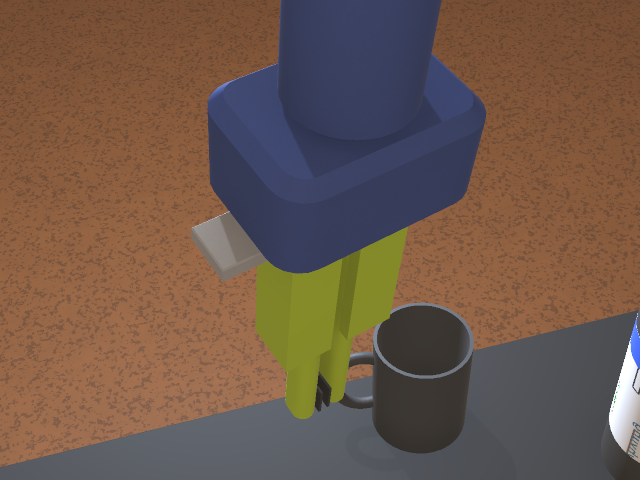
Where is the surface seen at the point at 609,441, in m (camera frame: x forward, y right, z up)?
(0.807, 0.235, -0.163)

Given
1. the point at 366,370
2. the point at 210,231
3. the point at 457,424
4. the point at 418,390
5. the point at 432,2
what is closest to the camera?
the point at 432,2

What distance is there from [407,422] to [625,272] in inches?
45.10

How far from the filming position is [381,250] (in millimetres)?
342

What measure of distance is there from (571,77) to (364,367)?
993 mm

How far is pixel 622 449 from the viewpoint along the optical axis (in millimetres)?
787

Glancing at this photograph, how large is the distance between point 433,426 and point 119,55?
1813 millimetres

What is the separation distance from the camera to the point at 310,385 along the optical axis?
15.50 inches

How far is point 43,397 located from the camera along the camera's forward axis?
5.448 feet

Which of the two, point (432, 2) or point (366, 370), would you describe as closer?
point (432, 2)

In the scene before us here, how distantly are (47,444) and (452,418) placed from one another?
3.163ft

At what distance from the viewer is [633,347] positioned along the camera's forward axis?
735 mm

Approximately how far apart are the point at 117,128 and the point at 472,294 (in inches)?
35.27

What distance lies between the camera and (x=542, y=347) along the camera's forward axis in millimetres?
917

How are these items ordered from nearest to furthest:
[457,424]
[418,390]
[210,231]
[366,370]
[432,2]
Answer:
[432,2] → [210,231] → [418,390] → [457,424] → [366,370]

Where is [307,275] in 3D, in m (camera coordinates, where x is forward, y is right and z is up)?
(0.325, -0.004, -0.012)

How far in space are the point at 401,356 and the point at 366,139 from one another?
0.608 m

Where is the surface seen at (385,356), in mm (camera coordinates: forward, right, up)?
(849, 56, -99)

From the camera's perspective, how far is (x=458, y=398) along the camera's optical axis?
2.636ft

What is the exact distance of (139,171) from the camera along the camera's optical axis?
2.091m

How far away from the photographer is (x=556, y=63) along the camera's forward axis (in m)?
2.349

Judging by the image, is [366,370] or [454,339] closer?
[454,339]

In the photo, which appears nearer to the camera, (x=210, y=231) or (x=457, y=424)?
(x=210, y=231)
